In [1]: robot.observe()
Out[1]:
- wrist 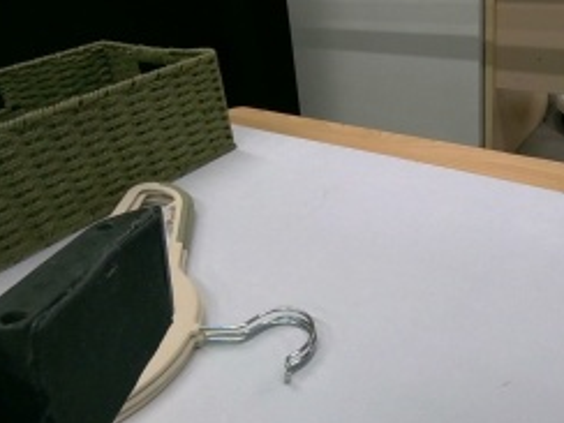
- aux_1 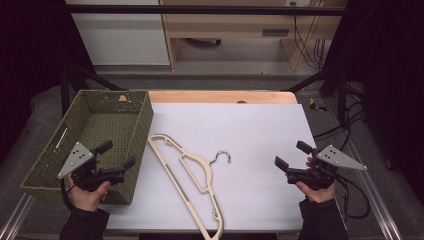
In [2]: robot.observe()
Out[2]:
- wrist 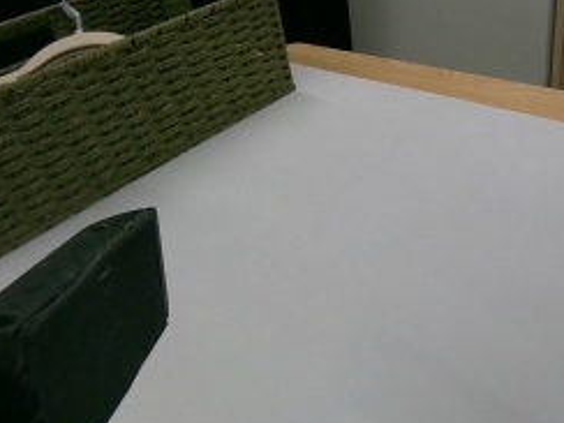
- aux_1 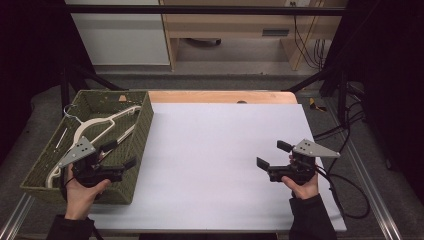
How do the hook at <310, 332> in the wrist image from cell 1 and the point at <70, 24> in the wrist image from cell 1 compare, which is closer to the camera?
The hook at <310, 332> in the wrist image from cell 1
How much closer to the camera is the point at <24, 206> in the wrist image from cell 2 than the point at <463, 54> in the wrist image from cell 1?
102.7cm
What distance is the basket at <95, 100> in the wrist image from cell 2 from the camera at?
44.7cm
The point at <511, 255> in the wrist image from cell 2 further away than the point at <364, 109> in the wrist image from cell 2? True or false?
False
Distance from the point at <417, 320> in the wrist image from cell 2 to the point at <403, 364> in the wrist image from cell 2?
3.1cm
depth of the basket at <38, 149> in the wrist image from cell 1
47.9cm
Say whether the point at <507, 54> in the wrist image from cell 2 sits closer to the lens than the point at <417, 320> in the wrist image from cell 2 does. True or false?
False
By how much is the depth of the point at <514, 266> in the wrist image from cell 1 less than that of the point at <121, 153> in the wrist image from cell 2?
12.5cm
